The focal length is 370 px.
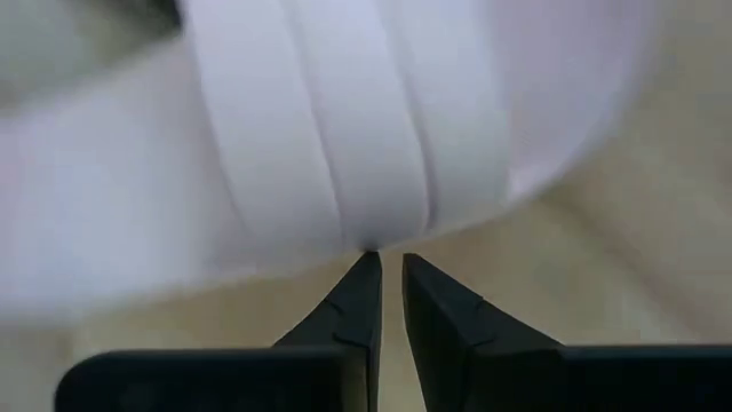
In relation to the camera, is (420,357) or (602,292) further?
(602,292)

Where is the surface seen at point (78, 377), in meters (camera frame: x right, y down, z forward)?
(-0.027, 0.016, 0.034)

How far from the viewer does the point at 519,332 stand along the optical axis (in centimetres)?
6.3

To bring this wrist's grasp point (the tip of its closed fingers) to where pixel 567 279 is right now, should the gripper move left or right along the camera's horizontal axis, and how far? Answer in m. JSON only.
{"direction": "right", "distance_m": 0.058}

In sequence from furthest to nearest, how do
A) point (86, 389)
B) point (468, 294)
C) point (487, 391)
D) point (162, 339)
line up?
point (162, 339), point (468, 294), point (487, 391), point (86, 389)

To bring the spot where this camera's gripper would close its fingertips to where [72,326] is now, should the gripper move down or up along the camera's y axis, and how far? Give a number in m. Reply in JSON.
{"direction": "down", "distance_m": 0.034}

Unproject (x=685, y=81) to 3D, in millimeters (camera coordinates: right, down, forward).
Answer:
(106, -41, 122)

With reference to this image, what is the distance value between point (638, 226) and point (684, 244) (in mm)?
14

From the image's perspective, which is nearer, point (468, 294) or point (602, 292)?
point (468, 294)

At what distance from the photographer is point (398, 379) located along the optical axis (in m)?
0.134

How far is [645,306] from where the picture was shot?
0.120 metres

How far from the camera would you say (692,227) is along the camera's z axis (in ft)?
0.391

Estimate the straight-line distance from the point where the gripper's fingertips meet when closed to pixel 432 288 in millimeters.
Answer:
28

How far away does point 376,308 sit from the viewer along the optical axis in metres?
0.072

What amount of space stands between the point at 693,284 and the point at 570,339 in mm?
42

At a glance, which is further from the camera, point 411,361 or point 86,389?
point 411,361

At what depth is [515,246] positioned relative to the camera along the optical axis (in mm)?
129

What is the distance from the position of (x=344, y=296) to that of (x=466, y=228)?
0.070m

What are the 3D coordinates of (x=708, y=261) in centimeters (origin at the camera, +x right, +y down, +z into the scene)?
(11.0, 1.8, 11.8)

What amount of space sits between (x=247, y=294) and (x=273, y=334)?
1.9cm

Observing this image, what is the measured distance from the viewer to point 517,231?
0.130 m

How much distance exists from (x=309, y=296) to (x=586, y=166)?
10.9 centimetres

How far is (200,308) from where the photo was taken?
0.493ft

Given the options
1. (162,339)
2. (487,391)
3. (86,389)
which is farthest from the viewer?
(162,339)

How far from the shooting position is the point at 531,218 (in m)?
0.129

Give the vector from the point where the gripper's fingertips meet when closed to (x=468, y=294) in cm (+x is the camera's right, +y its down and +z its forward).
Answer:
(1.1, 0.0, -3.1)

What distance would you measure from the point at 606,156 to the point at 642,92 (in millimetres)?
25
